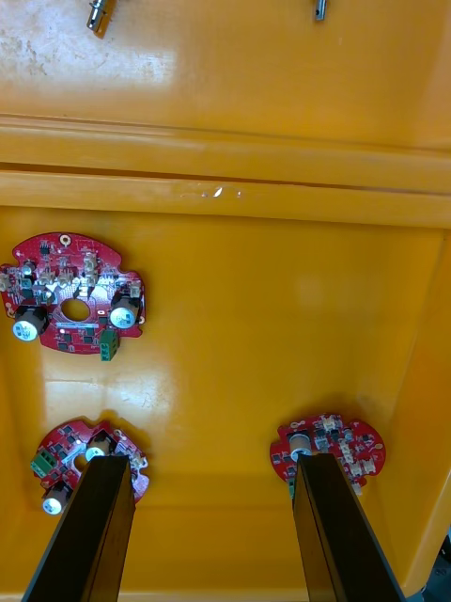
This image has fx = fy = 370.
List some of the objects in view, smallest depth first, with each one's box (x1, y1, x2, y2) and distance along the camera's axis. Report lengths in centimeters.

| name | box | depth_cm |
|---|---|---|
| yellow plastic bin | [0, 0, 451, 601] | 16.3 |
| small metal cylinder | [110, 295, 139, 329] | 22.4 |
| red circuit board | [0, 232, 146, 355] | 22.6 |
| small metal cylinder | [12, 307, 47, 341] | 22.7 |
| small metal cylinder | [289, 434, 312, 462] | 28.1 |
| small metal cylinder | [42, 483, 71, 515] | 28.5 |
| red circuit board | [37, 420, 149, 502] | 28.5 |
| red circuit board | [270, 414, 386, 489] | 28.9 |

